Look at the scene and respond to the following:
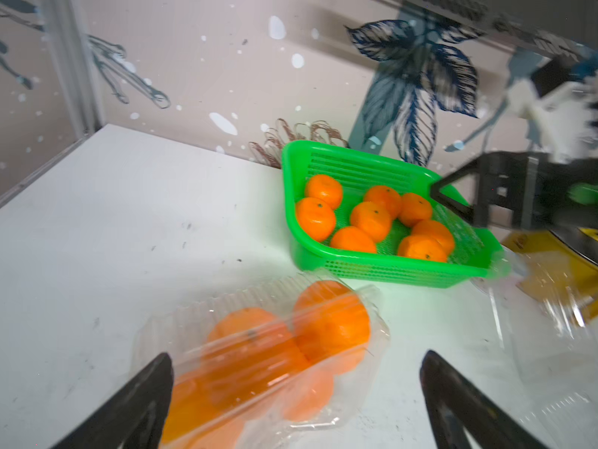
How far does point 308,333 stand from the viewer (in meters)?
0.20

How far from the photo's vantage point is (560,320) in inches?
19.78

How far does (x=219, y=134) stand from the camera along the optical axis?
1.848 ft

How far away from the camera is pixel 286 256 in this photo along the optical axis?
0.42 m

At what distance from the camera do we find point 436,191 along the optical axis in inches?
11.73

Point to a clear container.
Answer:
(372, 350)

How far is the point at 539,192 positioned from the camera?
228 millimetres

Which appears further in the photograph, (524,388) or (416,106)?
(416,106)

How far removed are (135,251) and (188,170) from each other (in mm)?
194

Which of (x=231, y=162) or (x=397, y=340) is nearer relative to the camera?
(x=397, y=340)

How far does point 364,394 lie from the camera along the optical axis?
1.010ft

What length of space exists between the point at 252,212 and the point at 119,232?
0.20 m

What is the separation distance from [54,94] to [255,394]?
0.60 meters

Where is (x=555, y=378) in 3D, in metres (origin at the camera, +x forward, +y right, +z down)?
(0.406, 0.401, 0.225)

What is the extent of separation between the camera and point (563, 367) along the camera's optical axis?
16.77 inches

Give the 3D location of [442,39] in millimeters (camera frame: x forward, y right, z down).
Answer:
(460, 262, -317)

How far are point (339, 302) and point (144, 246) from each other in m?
0.29

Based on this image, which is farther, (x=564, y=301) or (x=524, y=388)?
(x=564, y=301)
